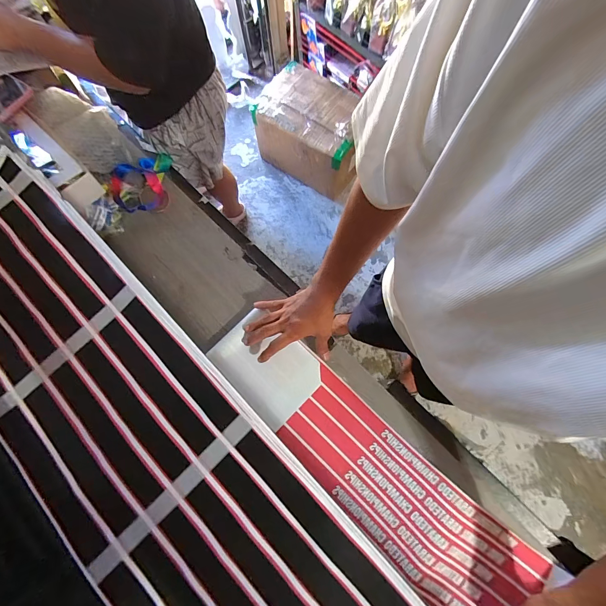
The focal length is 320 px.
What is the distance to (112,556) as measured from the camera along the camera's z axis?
0.313m

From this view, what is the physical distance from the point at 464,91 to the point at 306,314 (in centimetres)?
40.2

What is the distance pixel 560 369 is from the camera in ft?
0.882

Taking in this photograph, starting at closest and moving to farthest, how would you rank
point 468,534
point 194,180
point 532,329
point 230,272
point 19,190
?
point 532,329
point 19,190
point 468,534
point 230,272
point 194,180

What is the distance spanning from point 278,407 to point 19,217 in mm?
498

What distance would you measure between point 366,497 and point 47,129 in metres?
0.958

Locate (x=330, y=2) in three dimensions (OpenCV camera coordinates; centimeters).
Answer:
(10.6, -115.4, 122.3)

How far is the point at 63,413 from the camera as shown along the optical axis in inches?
13.94

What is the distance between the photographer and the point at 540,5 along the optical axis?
0.169 metres

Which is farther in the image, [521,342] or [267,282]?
[267,282]

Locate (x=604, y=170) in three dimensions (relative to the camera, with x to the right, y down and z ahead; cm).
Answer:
(17.5, -7.7, 18.5)

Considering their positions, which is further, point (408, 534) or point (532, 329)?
point (408, 534)

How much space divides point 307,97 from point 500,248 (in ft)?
4.808

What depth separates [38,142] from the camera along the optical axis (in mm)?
613

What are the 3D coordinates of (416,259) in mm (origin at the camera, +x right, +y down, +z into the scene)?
(138, -53, 387)

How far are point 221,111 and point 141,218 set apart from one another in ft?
1.453

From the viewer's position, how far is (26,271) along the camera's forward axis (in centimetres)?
39.3

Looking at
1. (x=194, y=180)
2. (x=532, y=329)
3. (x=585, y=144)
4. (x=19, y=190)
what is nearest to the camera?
(x=585, y=144)

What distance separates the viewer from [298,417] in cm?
62.9

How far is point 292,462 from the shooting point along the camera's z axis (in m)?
0.336

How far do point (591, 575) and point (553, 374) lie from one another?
1.209 feet

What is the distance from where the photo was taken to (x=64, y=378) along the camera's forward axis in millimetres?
364

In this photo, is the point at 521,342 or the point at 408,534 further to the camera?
the point at 408,534
